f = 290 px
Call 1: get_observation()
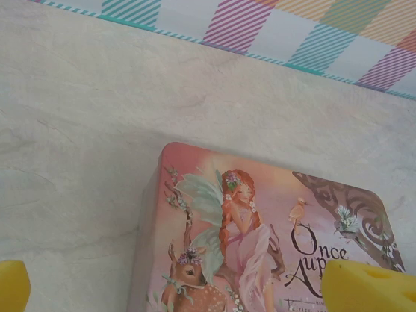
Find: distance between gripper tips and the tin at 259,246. 6.4 inches.
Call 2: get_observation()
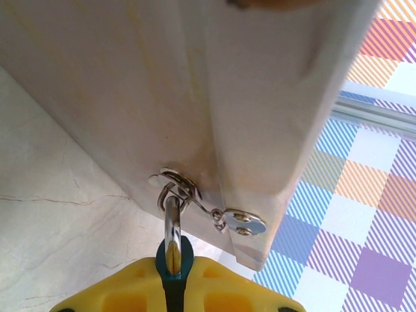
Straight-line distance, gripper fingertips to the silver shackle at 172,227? 0.7 inches.
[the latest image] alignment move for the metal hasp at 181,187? Right: 0.1 inches, up: 1.0 inches.
